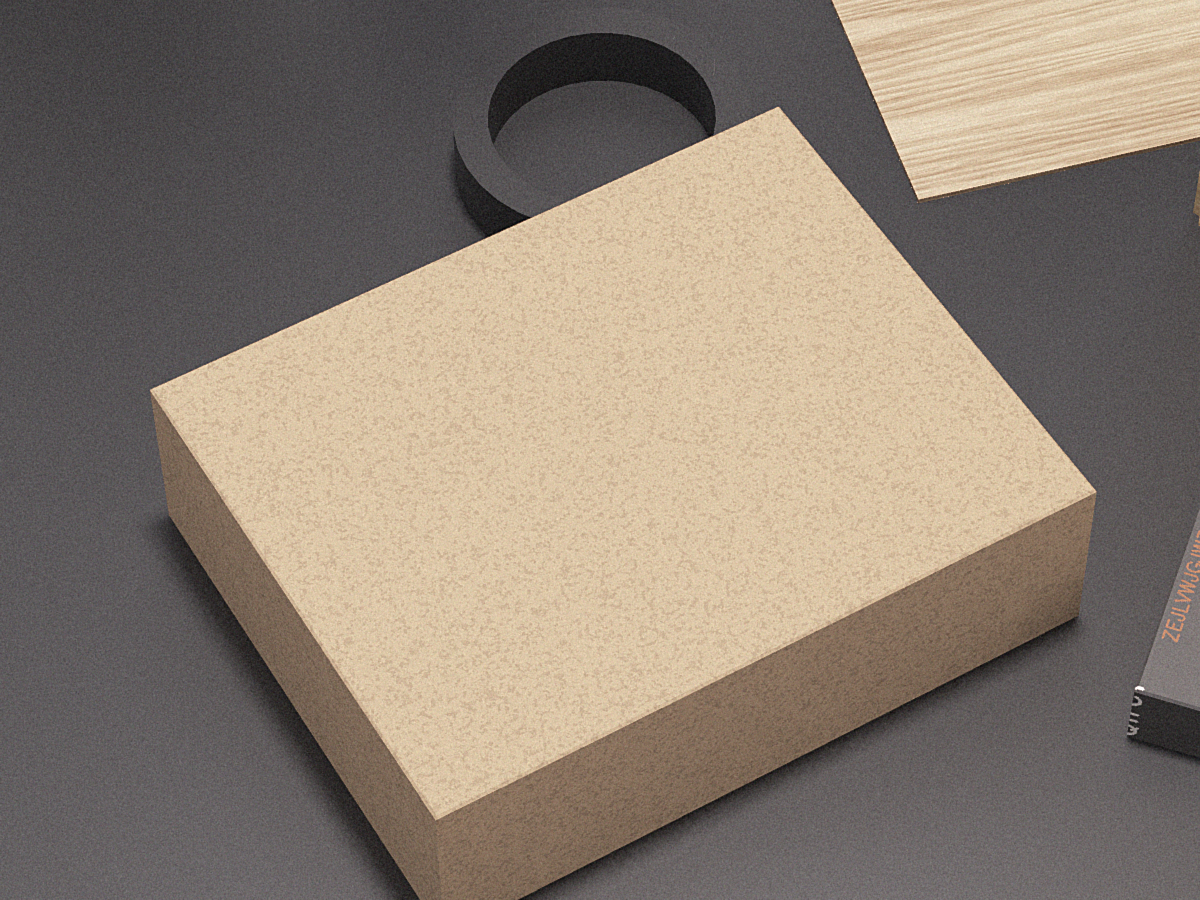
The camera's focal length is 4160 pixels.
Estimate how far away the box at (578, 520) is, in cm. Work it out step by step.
Actual size ~ 23.5 cm
Edges: (274, 675), (960, 327)
Apparent size = sqrt((960 - 274)**2 + (675 - 327)**2) = 769 px
Distance from the camera = focal length * actual size / apparent size = 4160 * 23.5 / 769 = 127.1 cm
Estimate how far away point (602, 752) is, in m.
1.191
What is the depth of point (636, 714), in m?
1.189
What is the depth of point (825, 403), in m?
1.256
